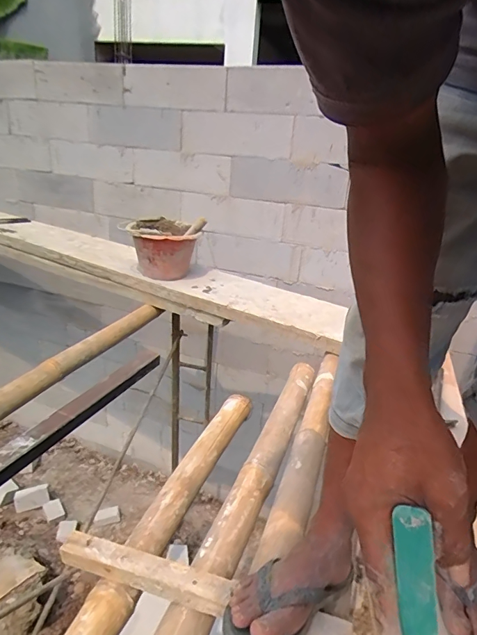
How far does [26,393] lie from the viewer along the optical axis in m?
1.148

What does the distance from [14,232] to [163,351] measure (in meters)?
1.127

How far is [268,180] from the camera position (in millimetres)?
2160

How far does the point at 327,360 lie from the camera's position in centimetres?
130.3

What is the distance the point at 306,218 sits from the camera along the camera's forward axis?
2.158 m

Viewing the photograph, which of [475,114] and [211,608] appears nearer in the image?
[475,114]

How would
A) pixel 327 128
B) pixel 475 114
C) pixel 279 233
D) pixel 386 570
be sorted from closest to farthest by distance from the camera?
pixel 386 570, pixel 475 114, pixel 327 128, pixel 279 233

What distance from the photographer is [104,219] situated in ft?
8.381

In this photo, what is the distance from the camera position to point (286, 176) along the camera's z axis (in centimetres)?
213.2

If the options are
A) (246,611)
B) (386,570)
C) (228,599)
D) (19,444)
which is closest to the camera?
(386,570)

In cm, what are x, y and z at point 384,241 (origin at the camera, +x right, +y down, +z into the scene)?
(11.7, -6.1, 32.2)

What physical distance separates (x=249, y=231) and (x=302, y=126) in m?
0.589

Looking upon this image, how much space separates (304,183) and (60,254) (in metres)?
1.259

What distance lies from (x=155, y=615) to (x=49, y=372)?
79.2cm

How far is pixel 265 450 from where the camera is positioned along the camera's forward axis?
923 mm

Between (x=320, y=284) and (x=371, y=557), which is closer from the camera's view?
(x=371, y=557)

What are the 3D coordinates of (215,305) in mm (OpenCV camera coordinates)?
(-86, -46, 1537)

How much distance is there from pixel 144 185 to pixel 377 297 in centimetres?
239.2

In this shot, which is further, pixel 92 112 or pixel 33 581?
pixel 92 112

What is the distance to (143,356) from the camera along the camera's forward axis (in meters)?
1.360

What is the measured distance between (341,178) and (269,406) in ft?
4.828

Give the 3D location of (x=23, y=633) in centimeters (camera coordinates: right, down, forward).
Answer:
(-98.7, 145.8, 185.7)

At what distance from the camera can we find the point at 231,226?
2283 millimetres
